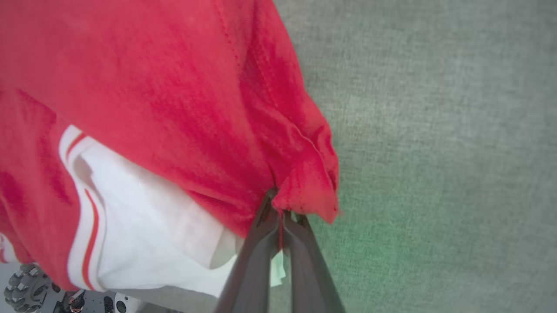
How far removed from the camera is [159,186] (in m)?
0.096

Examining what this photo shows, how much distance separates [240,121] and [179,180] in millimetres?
38

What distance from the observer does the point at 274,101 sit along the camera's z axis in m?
0.088

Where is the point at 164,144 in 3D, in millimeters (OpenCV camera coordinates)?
(-50, -5, 94)

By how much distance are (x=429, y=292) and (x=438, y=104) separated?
3.36 inches

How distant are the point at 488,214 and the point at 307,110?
0.284ft

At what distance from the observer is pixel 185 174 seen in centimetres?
9.4

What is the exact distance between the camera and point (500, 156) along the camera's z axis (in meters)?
0.082

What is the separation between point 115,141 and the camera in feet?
0.310

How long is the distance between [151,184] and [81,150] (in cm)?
4.0

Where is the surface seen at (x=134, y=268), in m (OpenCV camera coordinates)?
(-0.073, 0.057, 0.108)

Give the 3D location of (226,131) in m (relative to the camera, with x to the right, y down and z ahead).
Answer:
(-0.021, -0.010, 0.090)

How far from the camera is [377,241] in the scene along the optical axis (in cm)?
9.6

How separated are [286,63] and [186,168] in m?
0.061

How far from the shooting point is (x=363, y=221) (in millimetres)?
95

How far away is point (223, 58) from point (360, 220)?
89 mm

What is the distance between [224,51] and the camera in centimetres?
8.3

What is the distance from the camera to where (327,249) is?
0.103 m
